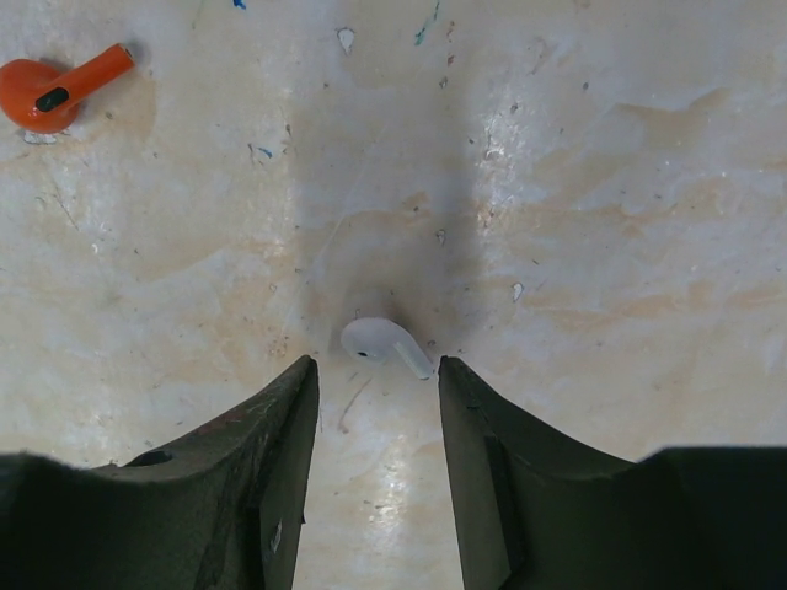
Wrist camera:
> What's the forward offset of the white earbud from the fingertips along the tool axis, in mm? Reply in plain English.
That'd be 7 mm.
